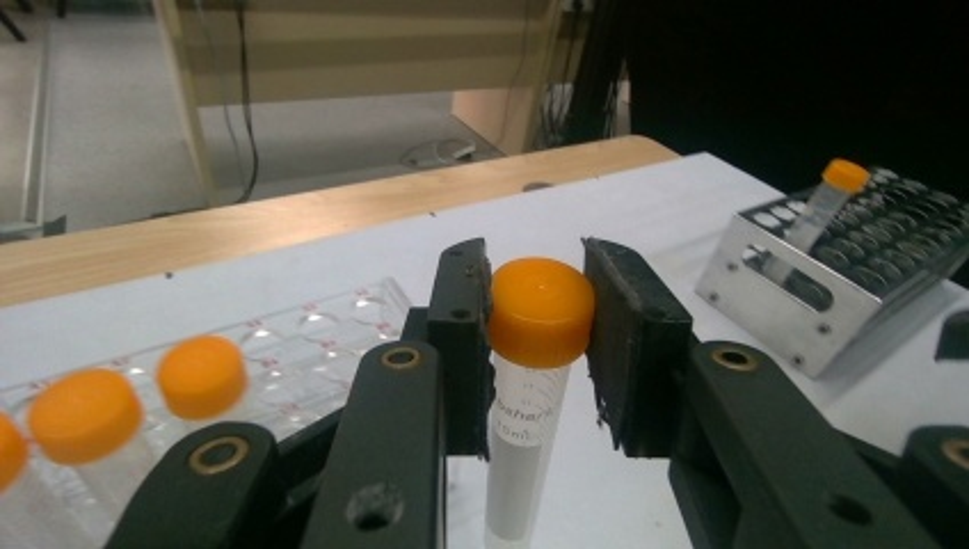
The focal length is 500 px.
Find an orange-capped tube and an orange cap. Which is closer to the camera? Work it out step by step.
Orange-capped tube: at (542, 300), depth ≈ 9.4 cm
Orange cap: at (85, 415), depth ≈ 11.5 cm
Depths: 9.4 < 11.5
Answer: orange-capped tube
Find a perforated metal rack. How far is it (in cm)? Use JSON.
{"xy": [892, 245], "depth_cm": 34.2}
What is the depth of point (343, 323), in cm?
21.8
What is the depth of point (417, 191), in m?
0.491
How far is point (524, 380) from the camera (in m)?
0.101
